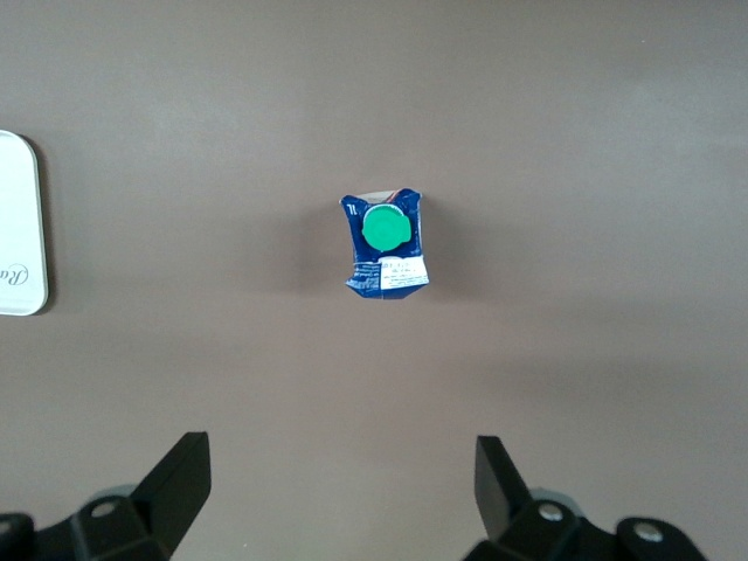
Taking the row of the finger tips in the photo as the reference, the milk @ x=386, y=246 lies above it.
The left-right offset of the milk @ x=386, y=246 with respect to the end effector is 1.9 centimetres right.
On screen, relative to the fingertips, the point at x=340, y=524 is lower.
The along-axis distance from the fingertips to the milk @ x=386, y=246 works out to 17.0 centimetres.
